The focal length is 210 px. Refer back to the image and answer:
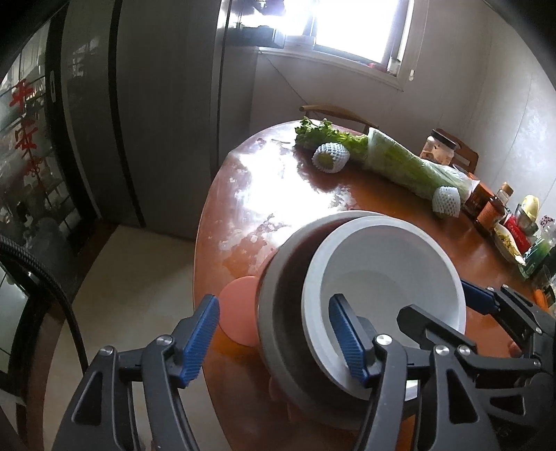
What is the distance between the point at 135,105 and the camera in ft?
1.91

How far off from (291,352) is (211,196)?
0.22m

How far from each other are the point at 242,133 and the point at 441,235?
1.13 meters

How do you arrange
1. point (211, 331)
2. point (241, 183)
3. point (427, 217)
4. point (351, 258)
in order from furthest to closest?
point (427, 217), point (241, 183), point (351, 258), point (211, 331)

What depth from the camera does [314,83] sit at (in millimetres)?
1001

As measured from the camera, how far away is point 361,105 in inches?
41.56

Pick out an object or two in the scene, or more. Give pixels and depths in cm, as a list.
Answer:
- white bowl [382,278]: 14.3 cm
- larger grey bowl [278,312]: 10.4 cm
- round wooden table [313,194]: 29.7 cm
- pink plate [239,312]: 12.4 cm

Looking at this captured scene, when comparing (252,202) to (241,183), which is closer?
(252,202)

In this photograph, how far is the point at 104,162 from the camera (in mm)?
792

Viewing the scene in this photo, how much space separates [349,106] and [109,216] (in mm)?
1703

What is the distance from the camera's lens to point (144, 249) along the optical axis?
1.04 metres

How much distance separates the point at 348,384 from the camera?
0.07 m

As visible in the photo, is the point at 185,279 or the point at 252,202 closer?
the point at 252,202

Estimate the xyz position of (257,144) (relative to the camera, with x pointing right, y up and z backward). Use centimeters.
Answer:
(-3.7, 19.6, -39.2)

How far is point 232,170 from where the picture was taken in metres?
0.31

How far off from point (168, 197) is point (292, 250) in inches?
39.04

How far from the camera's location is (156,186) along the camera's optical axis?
884 millimetres

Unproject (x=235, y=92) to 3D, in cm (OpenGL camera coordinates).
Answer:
(-18.5, 68.5, -78.6)
